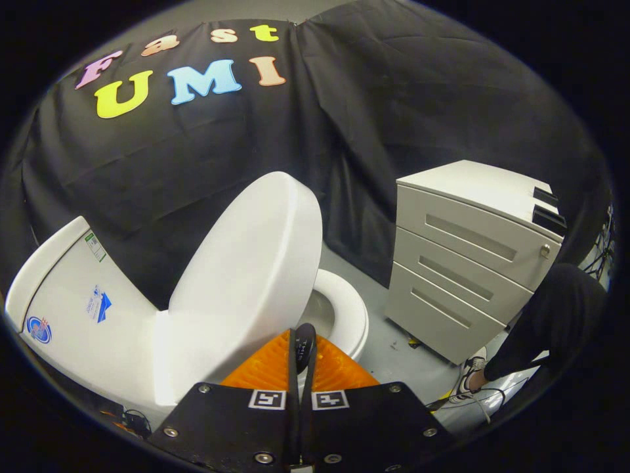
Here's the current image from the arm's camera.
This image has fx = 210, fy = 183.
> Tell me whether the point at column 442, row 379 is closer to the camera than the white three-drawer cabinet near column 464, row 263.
No
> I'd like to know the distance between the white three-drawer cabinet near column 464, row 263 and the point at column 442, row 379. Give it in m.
0.442 m
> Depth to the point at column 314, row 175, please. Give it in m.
1.149 m
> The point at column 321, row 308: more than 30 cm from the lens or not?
Yes
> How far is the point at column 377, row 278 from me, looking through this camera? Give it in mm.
909 mm
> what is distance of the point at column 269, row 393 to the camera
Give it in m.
0.063 m
